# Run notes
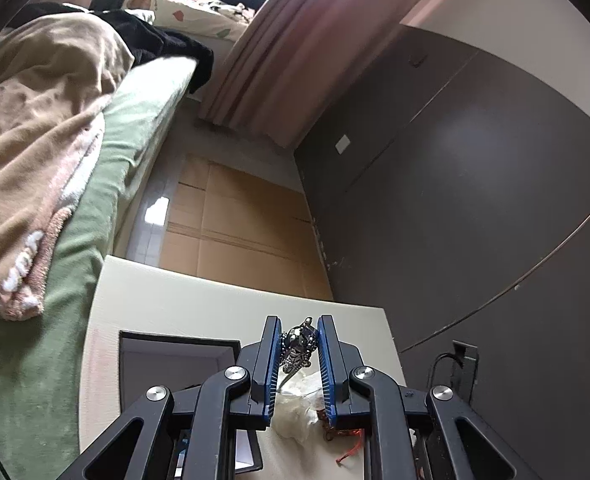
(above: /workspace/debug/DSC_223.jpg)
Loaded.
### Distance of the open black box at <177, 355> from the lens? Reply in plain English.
Roughly 18.6 centimetres.

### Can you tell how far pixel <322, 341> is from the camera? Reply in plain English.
Somewhere near 10.2 centimetres.

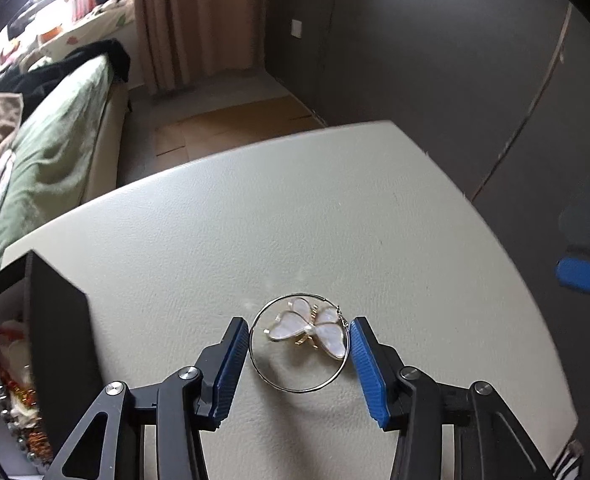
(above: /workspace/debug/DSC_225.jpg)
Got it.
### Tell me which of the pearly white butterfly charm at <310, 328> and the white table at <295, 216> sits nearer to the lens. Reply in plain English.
I'd say the pearly white butterfly charm.

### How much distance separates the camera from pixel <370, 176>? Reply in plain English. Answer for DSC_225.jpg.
Pixel <370, 176> sits about 19.3 centimetres away.

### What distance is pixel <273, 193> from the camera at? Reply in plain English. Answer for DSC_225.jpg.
Somewhere near 17.9 centimetres.

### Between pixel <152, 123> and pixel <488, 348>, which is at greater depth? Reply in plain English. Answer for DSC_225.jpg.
Pixel <152, 123> is the more distant one.

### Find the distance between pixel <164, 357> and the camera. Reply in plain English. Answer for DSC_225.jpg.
Close to 11.4 centimetres.

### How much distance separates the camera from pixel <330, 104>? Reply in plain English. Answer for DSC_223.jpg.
Approximately 140.3 centimetres.

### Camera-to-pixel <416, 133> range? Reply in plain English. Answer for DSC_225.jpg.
Approximately 59.0 centimetres.

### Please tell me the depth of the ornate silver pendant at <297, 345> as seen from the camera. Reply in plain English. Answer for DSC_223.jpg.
13.2 centimetres.

